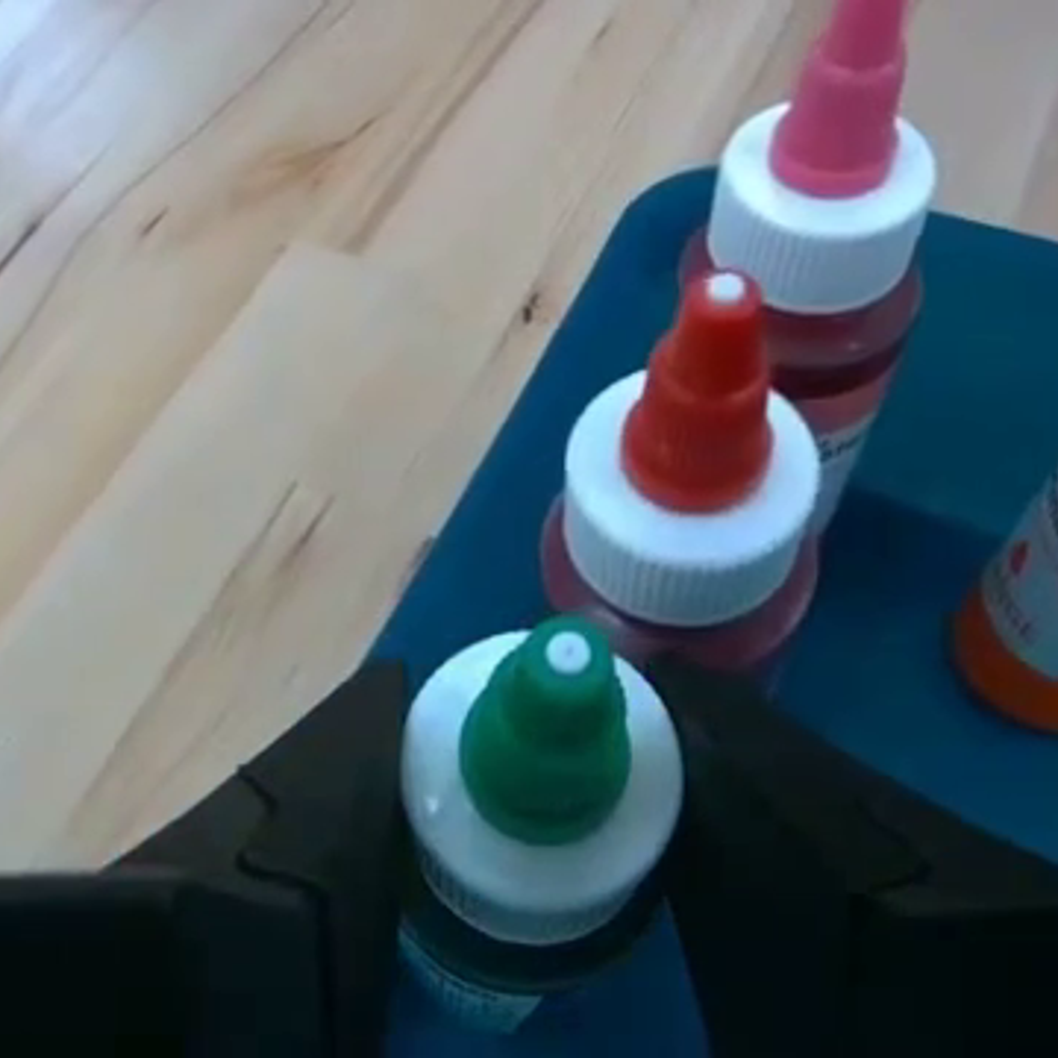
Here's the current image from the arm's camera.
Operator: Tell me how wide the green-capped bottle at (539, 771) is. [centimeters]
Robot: About 2.4 cm across.
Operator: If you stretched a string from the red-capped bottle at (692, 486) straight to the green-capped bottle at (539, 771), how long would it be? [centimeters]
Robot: Approximately 3.3 cm.
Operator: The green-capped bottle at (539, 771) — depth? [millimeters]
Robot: 80 mm or so.
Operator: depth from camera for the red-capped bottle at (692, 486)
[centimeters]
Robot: Maybe 9.5 cm.
